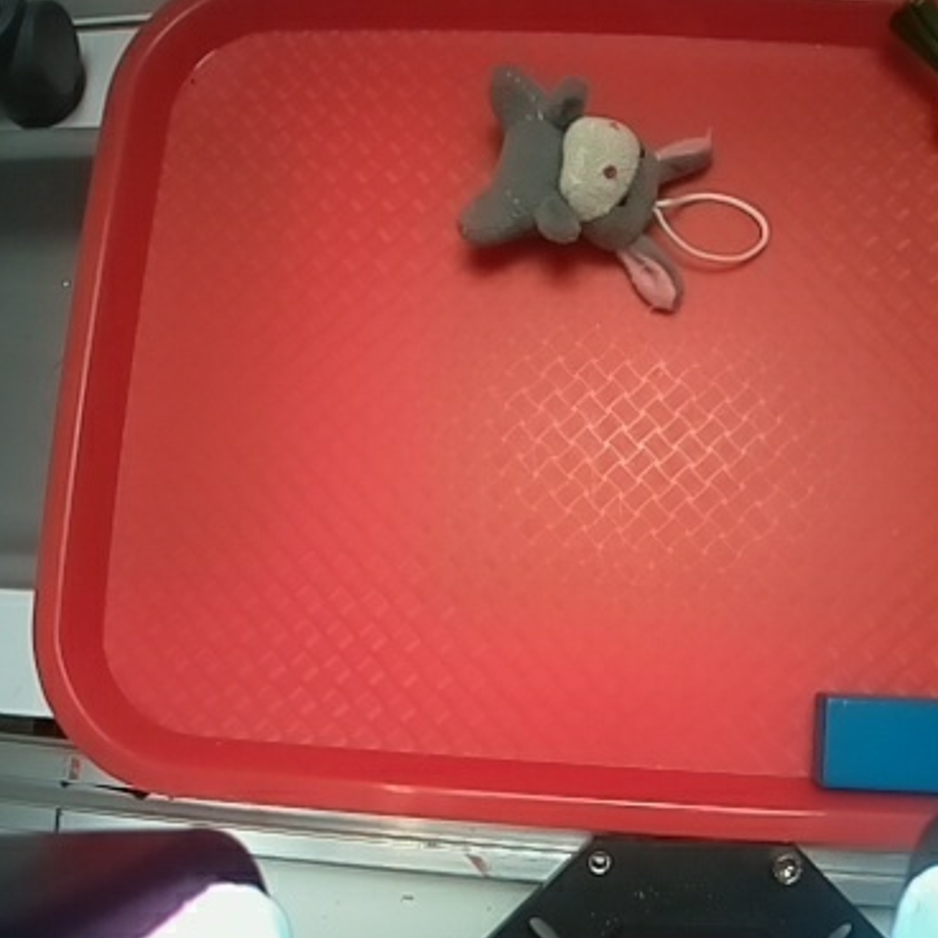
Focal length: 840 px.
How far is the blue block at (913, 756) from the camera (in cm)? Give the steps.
True size ~ 3.0 cm
Edges: (912, 793), (916, 698)
Size in pixels = sqrt((916 - 912)**2 + (793 - 698)**2) = 95 px
Distance = focal length * true size / size in pixels = 840 * 3.0 / 95 = 26.5 cm
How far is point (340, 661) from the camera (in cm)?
29.2
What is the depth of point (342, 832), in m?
0.29
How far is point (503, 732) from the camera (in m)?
0.29
